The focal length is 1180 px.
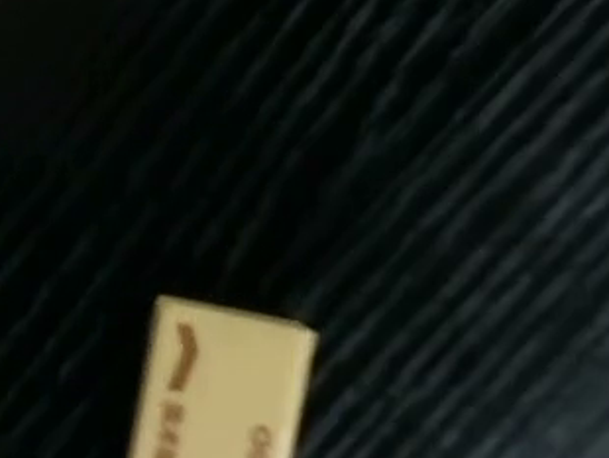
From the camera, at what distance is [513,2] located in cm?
18.9

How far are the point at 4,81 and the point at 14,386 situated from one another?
0.047 metres

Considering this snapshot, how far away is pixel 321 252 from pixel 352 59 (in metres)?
0.030

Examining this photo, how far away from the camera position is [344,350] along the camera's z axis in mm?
186

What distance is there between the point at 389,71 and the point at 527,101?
0.87 inches

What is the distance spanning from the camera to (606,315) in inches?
7.55

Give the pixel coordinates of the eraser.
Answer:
[219,429]

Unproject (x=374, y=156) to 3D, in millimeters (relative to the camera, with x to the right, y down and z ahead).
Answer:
(11, -11, 186)

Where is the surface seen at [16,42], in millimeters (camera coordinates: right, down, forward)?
(-43, -28, 178)

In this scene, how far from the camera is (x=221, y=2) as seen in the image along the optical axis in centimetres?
18.2

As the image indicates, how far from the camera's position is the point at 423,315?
18.7 cm

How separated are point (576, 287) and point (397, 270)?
29mm

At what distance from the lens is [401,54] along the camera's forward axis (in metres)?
0.186

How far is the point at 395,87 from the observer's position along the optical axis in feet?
0.611

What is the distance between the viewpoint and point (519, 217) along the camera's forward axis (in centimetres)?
19.0
